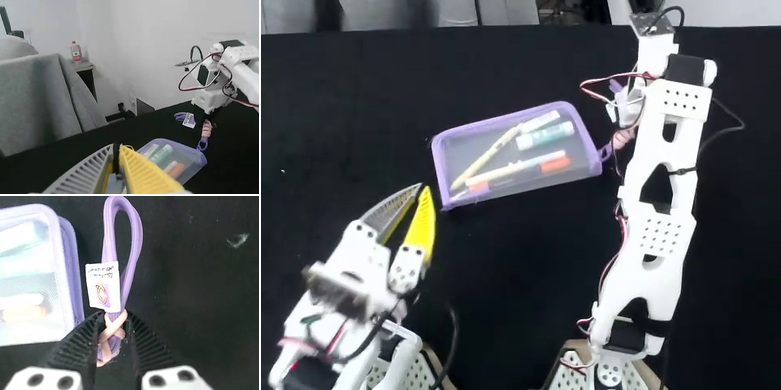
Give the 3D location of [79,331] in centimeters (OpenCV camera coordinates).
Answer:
(-2.8, 2.4, 10.9)

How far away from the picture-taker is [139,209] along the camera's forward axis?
0.214 m

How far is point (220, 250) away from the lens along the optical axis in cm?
22.6

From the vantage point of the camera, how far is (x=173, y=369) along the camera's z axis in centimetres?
8.0

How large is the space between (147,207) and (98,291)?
0.462ft

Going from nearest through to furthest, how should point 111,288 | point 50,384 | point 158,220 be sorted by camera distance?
point 50,384 < point 111,288 < point 158,220

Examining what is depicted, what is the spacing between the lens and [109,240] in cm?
11.7

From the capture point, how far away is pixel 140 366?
87 mm

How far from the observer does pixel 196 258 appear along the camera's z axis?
22.7cm

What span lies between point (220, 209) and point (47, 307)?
0.784 feet

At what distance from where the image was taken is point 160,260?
8.86 inches

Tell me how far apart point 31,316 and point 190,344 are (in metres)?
0.207

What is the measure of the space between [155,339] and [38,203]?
0.664 feet

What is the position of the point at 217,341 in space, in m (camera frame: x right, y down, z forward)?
(0.121, 0.069, 0.247)

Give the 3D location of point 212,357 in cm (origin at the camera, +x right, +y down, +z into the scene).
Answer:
(11.5, 9.2, 25.0)

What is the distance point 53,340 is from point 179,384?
0.657 feet

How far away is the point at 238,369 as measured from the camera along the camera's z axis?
256 mm

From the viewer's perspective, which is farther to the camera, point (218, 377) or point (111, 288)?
point (218, 377)

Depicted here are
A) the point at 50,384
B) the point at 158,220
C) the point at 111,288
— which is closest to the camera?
the point at 50,384

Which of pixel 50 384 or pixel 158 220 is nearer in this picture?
pixel 50 384

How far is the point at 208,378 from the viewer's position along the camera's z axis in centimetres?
25.5

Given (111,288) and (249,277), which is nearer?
(111,288)

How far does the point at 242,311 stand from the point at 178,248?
0.390ft
